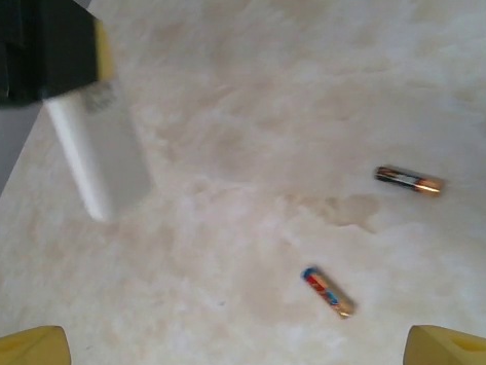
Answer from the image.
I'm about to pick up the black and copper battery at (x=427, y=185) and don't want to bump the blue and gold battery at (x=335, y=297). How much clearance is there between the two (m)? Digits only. 0.077
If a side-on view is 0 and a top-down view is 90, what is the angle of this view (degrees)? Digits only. 52
